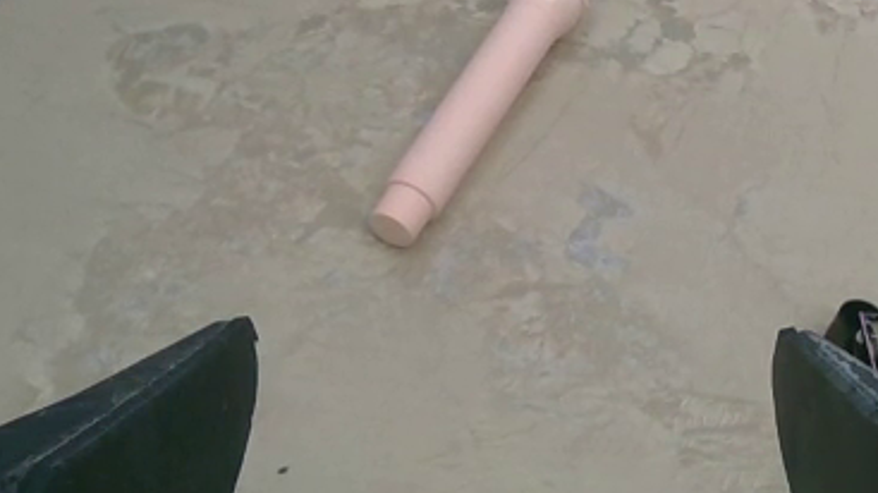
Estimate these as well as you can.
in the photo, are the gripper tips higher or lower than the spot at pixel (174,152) In the photo, the gripper tips appear lower than the spot at pixel (174,152).
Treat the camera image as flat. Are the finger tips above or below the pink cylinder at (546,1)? The finger tips appear below the pink cylinder at (546,1) in the camera image.
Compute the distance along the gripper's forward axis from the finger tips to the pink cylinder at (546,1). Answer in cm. 37.6 centimetres along the approach axis.
